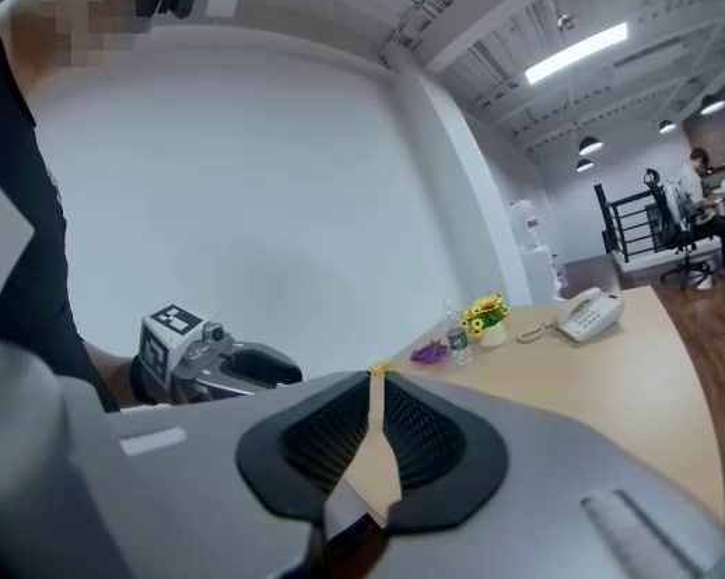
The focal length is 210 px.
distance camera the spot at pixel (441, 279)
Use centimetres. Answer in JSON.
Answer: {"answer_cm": 123.6}
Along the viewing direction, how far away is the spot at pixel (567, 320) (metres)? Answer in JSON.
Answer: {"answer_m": 0.515}
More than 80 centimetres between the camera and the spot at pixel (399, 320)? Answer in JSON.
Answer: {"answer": true}
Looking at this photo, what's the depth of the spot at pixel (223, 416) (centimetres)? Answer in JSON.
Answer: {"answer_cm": 6.3}
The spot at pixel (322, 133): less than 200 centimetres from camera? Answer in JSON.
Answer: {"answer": true}
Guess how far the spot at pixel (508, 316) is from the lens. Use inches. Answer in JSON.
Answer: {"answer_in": 32.6}
